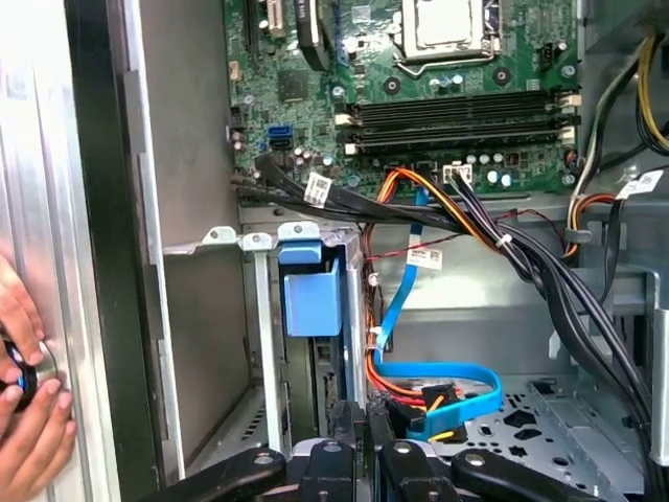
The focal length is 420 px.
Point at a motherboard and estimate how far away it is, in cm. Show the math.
Pixel: (356, 89)
Edge pixels: (231, 98), (579, 98)
Size in pixels = 579 - 231 = 348 px
Actual size ≈ 23.8 cm
Distance = focal length · actual size / size in pixels = 420 · 23.8 / 348 = 28.7 cm
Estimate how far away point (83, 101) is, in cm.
15.8
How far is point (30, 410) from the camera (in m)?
0.352
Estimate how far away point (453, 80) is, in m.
0.281
